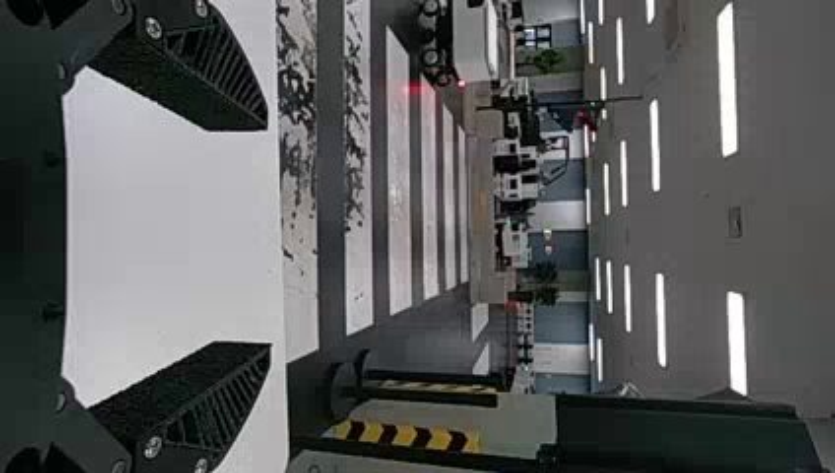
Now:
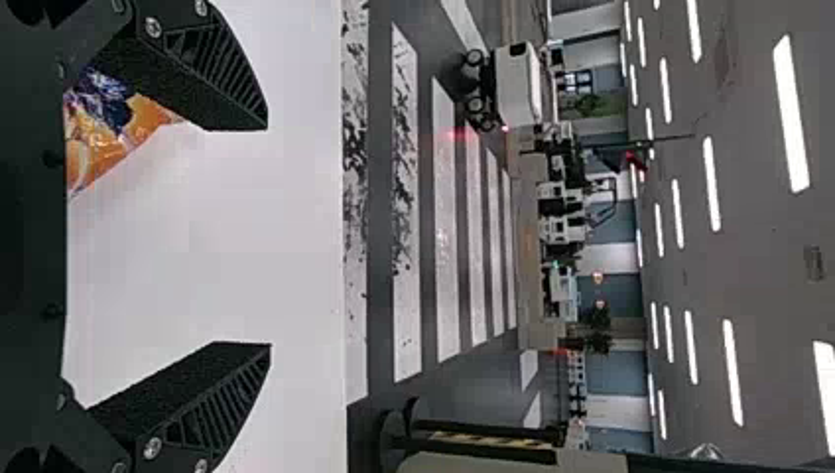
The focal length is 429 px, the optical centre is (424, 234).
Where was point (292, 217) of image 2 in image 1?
[224, 178]
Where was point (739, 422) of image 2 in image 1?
[663, 364]
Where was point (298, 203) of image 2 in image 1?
[230, 164]
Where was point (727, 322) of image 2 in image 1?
[660, 275]
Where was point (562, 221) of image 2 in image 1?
[516, 178]
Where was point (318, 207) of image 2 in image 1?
[252, 168]
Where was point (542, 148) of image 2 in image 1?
[499, 105]
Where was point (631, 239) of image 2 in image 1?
[580, 197]
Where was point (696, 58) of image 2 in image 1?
[649, 18]
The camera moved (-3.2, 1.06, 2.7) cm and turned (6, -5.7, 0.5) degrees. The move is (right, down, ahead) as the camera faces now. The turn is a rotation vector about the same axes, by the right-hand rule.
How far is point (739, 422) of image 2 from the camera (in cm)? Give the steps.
In image 1: (663, 364)
Lens distortion: small
Without the rotation = (663, 364) rotated by (-6, 5.7, -0.5) degrees = (735, 423)
Disparity in x = 735 − 739 = -4 px, too small to triangulate
Depth by eye ≈ 502.3 cm
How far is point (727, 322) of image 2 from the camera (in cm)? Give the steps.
In image 1: (660, 275)
Lens distortion: small
Without the rotation = (660, 275) rotated by (-6, 5.7, -0.5) degrees = (724, 323)
Disparity in x = 724 − 727 = -3 px, too small to triangulate
Depth by eye ≈ 530.3 cm
